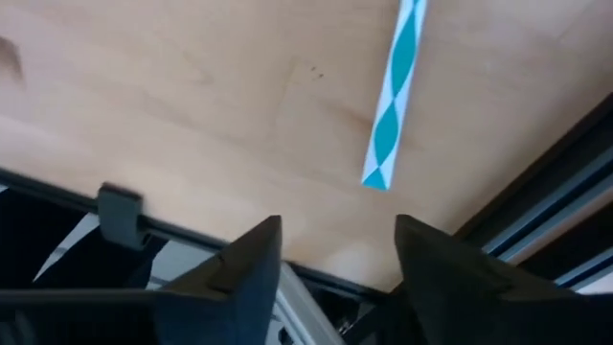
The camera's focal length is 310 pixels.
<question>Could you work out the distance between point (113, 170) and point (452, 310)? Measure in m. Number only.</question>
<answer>0.209</answer>
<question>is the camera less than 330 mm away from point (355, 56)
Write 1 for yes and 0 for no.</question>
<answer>1</answer>
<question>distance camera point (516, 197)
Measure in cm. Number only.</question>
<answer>16.6</answer>
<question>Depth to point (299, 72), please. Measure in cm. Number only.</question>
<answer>14.3</answer>
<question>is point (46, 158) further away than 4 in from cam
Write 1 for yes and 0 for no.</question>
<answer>1</answer>
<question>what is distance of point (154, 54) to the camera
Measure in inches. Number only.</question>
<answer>5.7</answer>
